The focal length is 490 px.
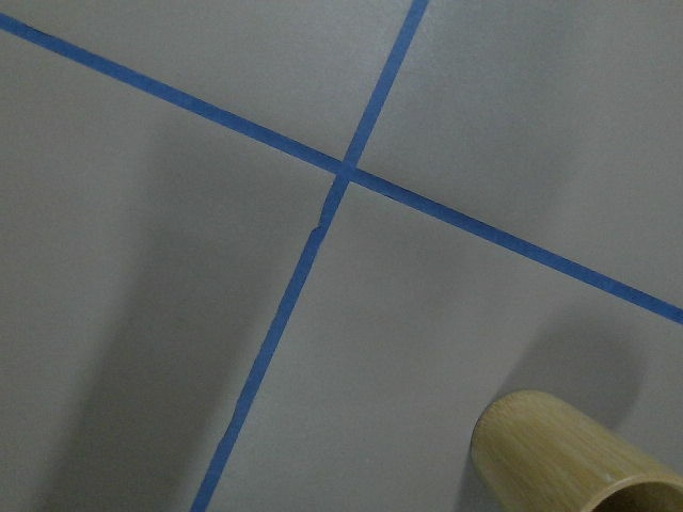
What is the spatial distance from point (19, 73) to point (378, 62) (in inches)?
9.62

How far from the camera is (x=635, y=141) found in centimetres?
34.7

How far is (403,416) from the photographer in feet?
1.14

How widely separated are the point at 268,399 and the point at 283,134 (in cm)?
18.4

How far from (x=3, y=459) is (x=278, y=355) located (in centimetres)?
20.1

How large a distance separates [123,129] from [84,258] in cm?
9.2

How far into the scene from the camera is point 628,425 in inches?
13.80

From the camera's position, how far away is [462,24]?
343 millimetres

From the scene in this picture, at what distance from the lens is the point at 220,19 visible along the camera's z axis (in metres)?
0.34

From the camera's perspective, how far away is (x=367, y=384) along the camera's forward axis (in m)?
0.34

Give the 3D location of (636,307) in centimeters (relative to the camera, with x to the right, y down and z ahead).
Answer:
(20.8, 3.8, 34.9)

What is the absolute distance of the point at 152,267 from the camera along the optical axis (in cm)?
33.8

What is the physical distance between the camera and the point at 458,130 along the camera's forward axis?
1.127 feet

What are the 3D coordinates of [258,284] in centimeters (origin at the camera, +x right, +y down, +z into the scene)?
(-5.8, 2.1, 34.1)

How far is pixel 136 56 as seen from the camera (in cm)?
33.6

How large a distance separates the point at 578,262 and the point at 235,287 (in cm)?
24.1

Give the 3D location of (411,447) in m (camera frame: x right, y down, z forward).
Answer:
(0.048, 0.136, 0.346)

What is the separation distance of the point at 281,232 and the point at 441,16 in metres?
0.19
